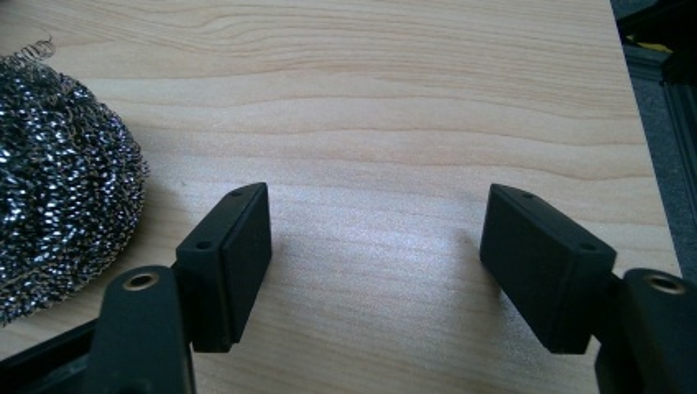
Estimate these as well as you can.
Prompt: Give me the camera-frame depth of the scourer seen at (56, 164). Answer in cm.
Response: 7.6 cm.

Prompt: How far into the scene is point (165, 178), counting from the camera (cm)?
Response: 12.2 cm.

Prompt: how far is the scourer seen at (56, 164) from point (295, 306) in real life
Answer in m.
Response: 0.067 m.

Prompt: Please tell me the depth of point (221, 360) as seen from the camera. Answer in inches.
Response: 3.8 in.

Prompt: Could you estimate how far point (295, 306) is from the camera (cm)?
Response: 10.3 cm.

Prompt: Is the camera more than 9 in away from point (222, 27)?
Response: No.

